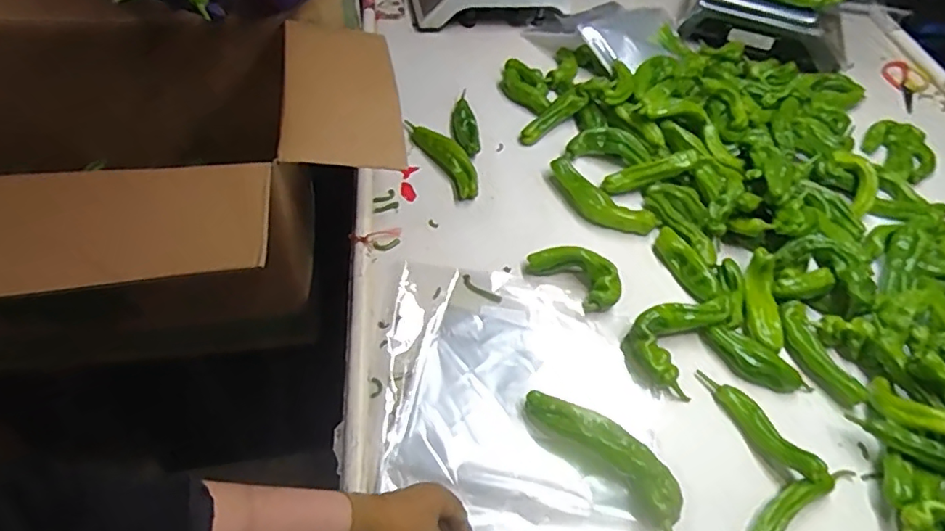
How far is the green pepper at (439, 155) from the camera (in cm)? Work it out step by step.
Endpoints: (407, 121), (470, 199)
Actual size ≈ 16.1 cm
Apparent size = √((470 − 407)² + (199 − 121)²) = 100 px
Focal length ≈ 570 px
Distance = focal length × actual size ÷ apparent size = 570 × 16.1 ÷ 100 = 91.8 cm
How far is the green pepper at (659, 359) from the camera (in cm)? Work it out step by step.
Endpoints: (722, 293), (673, 395)
Actual size ≈ 14.4 cm
Apparent size = √((722 − 673)² + (395 − 293)²) = 113 px
Distance = focal length × actual size ÷ apparent size = 570 × 14.4 ÷ 113 = 72.6 cm
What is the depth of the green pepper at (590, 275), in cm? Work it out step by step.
Endpoints: (533, 252), (615, 304)
Actual size ≈ 13.2 cm
Apparent size = √((615 − 533)² + (304 − 252)²) = 97 px
Distance = focal length × actual size ÷ apparent size = 570 × 13.2 ÷ 97 = 77.6 cm
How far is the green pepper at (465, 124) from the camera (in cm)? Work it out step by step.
Endpoints: (459, 97), (475, 156)
Actual size ≈ 10.5 cm
Apparent size = √((475 − 459)² + (156 − 97)²) = 61 px
Distance = focal length × actual size ÷ apparent size = 570 × 10.5 ÷ 61 = 98.1 cm
